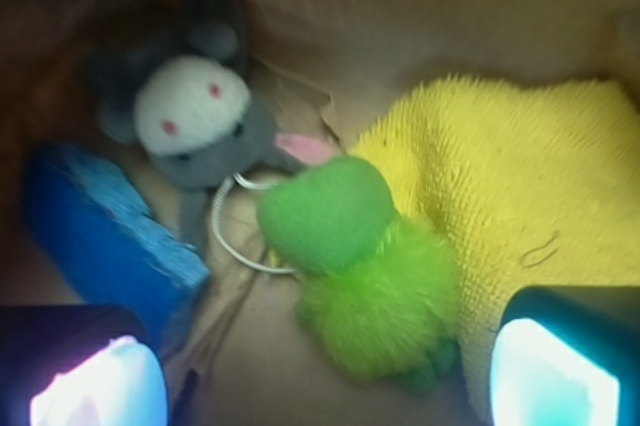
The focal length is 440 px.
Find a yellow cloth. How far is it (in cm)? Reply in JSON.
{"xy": [565, 199], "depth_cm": 12.0}
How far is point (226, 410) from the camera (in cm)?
13.9
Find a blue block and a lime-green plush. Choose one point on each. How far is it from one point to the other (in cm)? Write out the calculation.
Blue block: at (110, 231), depth: about 12.6 cm
Lime-green plush: at (365, 265), depth: about 11.4 cm
Difference across the image: about 7.2 cm
Depth difference = 12.6 - 11.4 = 1.2 cm
Straight-line distance = sqrt(difference across the image^2 + depth difference^2) = sqrt(7.2^2 + 1.2^2) = 7.3 cm
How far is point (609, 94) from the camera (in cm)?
13.0
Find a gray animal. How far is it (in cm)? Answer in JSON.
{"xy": [191, 112], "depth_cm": 11.6}
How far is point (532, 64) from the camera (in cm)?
13.7
